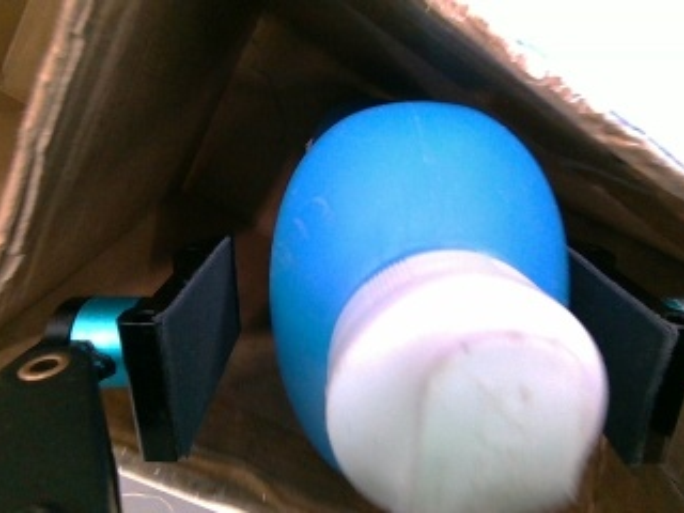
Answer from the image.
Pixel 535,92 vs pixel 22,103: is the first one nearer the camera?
yep
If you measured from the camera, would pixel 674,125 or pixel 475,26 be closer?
pixel 475,26
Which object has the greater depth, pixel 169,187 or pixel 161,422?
pixel 169,187
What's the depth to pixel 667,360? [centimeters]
6.9
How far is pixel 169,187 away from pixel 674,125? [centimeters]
25.0
